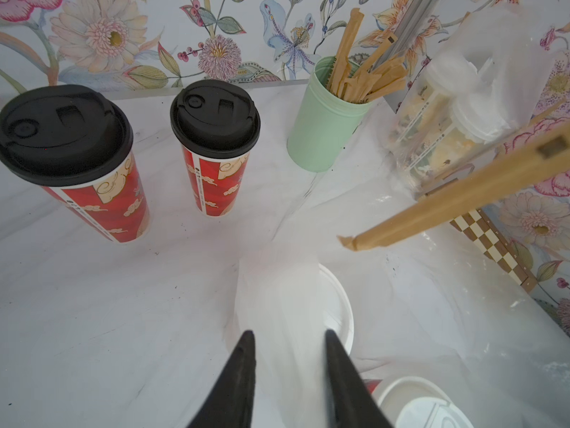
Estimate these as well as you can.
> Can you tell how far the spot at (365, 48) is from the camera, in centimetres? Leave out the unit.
61.9
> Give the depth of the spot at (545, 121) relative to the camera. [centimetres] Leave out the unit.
44.0
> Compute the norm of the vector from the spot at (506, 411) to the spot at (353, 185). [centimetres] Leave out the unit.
41.2
